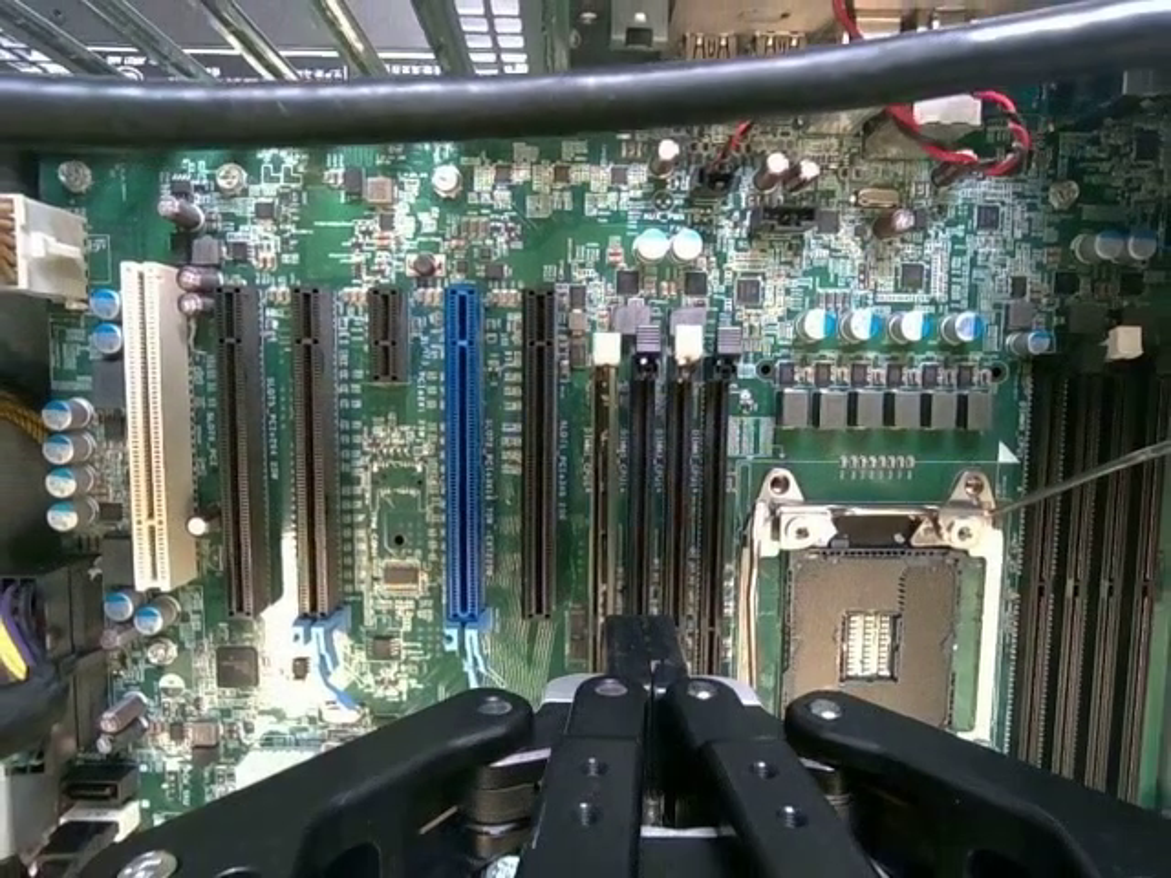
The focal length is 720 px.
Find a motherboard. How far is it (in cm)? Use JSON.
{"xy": [405, 514], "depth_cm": 20.5}
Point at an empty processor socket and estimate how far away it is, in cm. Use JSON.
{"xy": [870, 633], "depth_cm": 20.8}
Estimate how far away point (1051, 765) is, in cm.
21.2
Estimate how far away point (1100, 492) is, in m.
0.207
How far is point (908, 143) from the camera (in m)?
0.191
